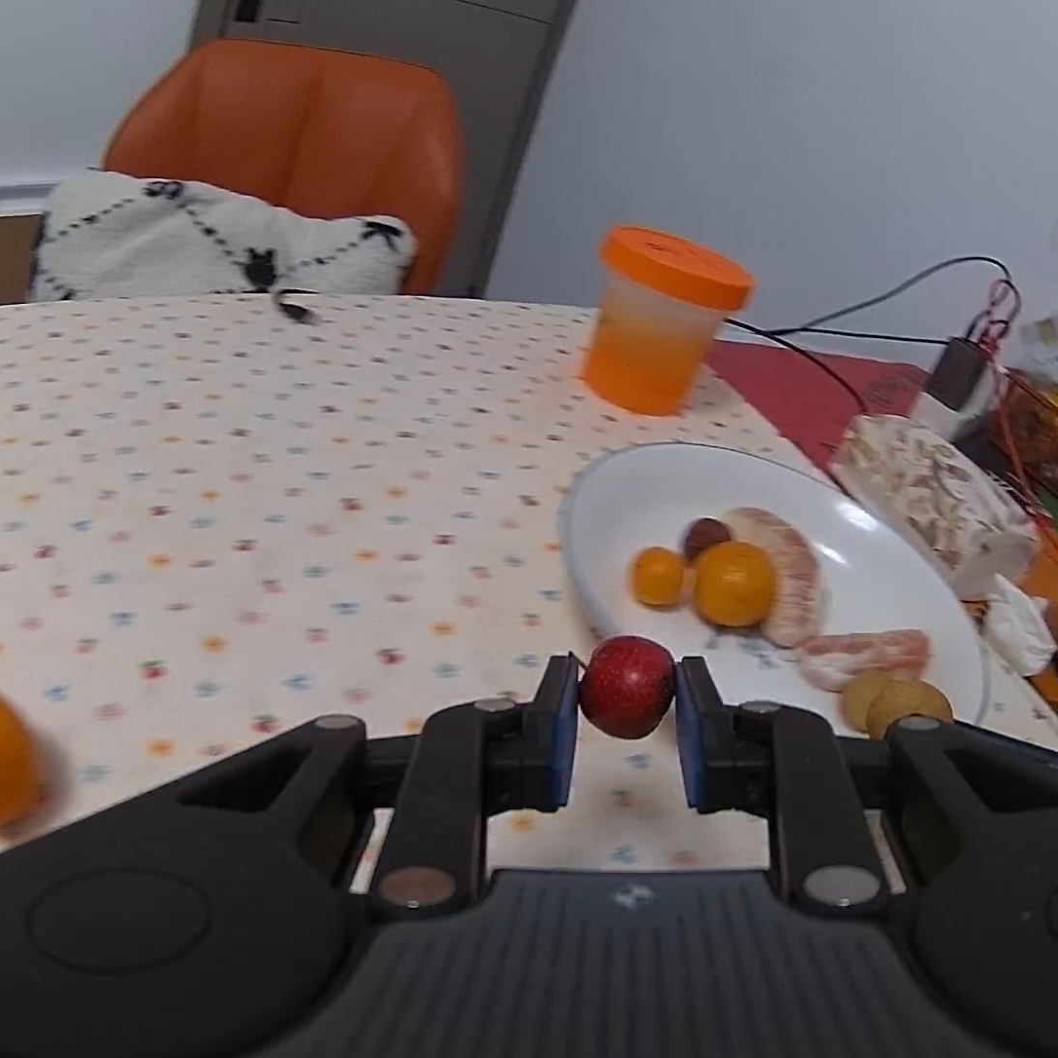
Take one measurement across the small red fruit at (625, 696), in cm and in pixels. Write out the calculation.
True span ≈ 2.2 cm
Endpoints: (616, 738), (640, 637)
Span in pixels = √((640 - 616)² + (738 - 637)²) = 104 px
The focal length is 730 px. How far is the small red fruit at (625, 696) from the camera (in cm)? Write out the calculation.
Depth = focal length × true span / span in pixels = 730 × 2.2 / 104 = 15.4 cm
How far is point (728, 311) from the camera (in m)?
0.45
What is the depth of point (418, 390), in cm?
41.3
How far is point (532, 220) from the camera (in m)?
1.69
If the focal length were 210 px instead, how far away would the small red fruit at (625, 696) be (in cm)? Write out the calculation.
Depth = focal length × true span / span in pixels = 210 × 2.2 / 104 = 4.4 cm
